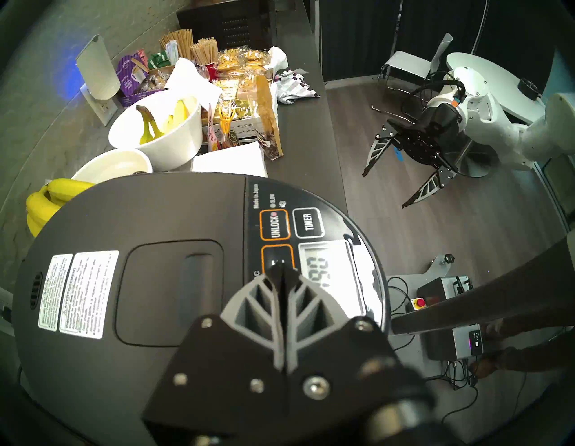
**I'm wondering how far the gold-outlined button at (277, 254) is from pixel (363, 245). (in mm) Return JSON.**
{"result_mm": 53}

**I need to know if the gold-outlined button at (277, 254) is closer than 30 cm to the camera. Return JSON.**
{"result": true}

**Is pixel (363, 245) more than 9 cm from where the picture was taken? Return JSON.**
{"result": true}

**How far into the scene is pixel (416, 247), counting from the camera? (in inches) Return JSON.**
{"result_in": 53.1}

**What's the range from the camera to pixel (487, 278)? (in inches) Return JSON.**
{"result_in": 47.9}

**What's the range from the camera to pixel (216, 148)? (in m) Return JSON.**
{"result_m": 0.565}

